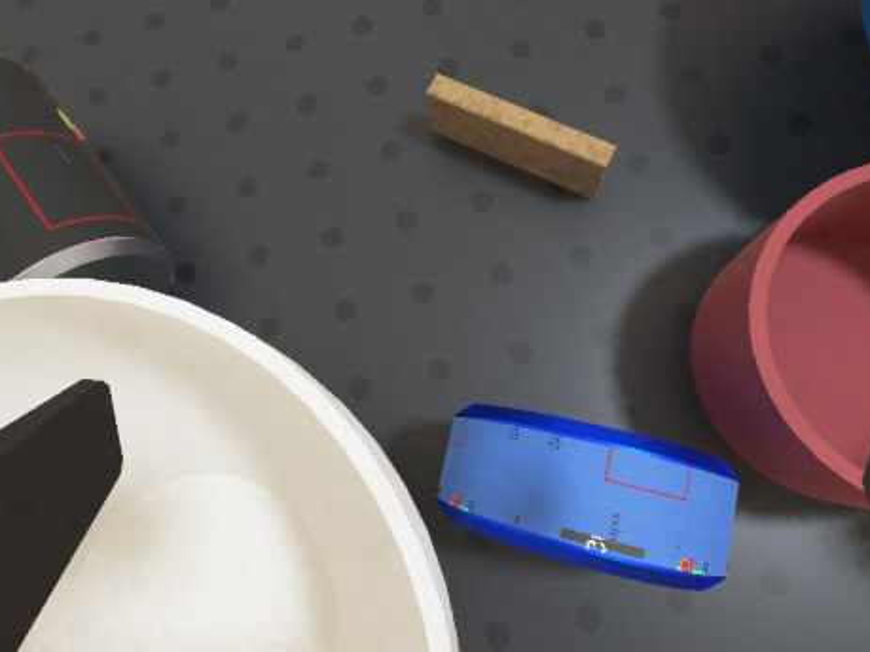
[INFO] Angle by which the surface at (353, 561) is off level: 44 degrees
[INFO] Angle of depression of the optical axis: 78 degrees
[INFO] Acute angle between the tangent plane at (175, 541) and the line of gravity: 90 degrees
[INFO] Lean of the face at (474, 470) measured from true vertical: 40 degrees
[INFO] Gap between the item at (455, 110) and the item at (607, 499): 96 mm
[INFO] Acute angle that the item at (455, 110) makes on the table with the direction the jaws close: 27 degrees
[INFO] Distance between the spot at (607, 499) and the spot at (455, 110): 159 mm
